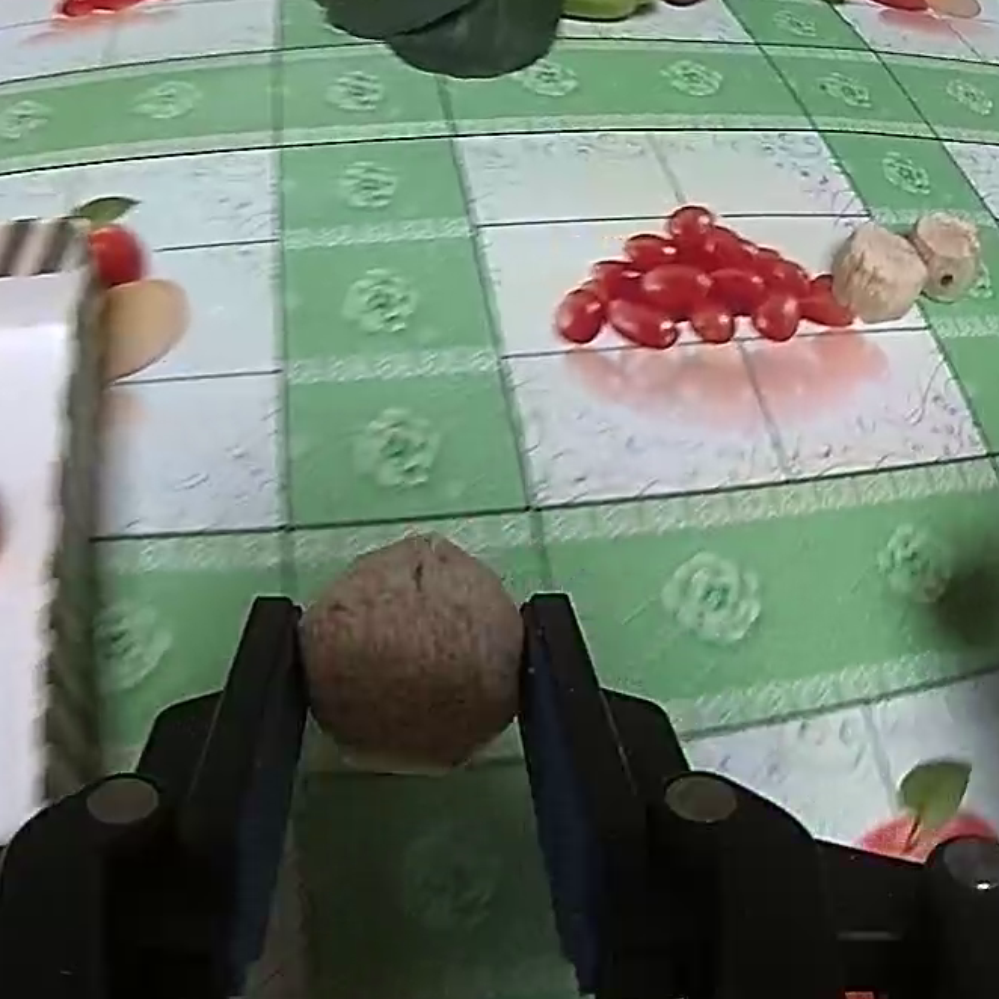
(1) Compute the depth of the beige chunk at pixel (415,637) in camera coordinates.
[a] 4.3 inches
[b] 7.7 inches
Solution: a
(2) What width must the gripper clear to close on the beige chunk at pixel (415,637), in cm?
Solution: 2.6 centimetres.
